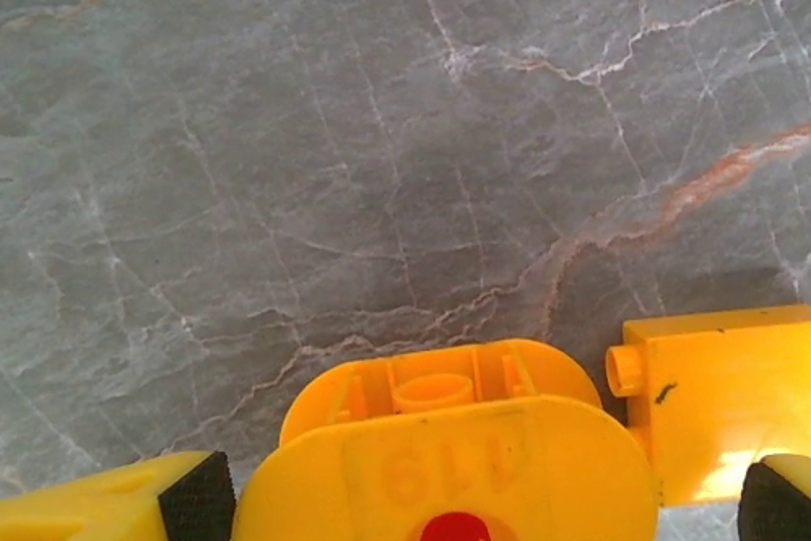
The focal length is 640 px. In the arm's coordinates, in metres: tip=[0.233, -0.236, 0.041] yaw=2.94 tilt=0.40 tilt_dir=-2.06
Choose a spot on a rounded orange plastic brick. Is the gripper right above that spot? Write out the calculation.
Rounded orange plastic brick: pixel (447, 499)
Going straight down, the gripper lands at: (487, 484)
Error right in the image ≈ -0.006 m
Error up in the image ≈ 0.000 m
Image right, in the arm's axes = (cos(yaw), sin(yaw)) = (cos(2.94), sin(2.94)) = (-0.980, 0.200)
Image up, in the arm's axes = (-sin(yaw), cos(yaw)) = (-0.200, -0.980)
Move = error right × image right + error up × image up = -0.006 × (-0.980, 0.200) + 0.000 × (-0.200, -0.980) = (0.006, -0.001) m
Goal = tip + move = (0.233, -0.236) + (0.006, -0.001) = (0.239, -0.237) m
Length of the move = √(0.006² + (-0.001)²) = 0.006 m
Lined up (within 0.02 m)? 0.006 < 0.02, so yes
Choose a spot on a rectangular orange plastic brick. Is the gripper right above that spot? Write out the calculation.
Rectangular orange plastic brick: pixel (748, 402)
Going straight down, the gripper lands at: (487, 484)
Error right in the image ≈ 0.048 m
Error up in the image ≈ 0.005 m
Image right, in the arm's axes = (cos(yaw), sin(yaw)) = (cos(2.94), sin(2.94)) = (-0.980, 0.200)
Image up, in the arm's axes = (-sin(yaw), cos(yaw)) = (-0.200, -0.980)
Move = error right × image right + error up × image up = 0.048 × (-0.980, 0.200) + 0.005 × (-0.200, -0.980) = (-0.048, 0.005) m
Goal = tip + move = (0.233, -0.236) + (-0.048, 0.005) = (0.185, -0.231) m
Length of the move = √((-0.048)² + 0.005²) = 0.048 m
Lined up (within 0.02 m)? 0.048 ≥ 0.02, so no
